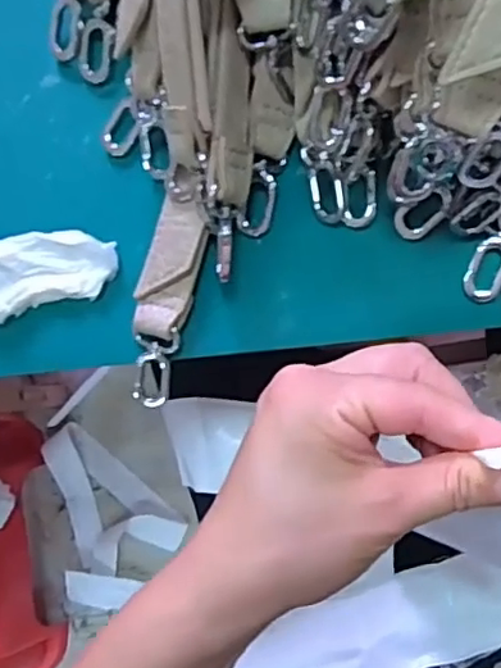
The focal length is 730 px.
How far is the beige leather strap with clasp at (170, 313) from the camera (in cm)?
34.0
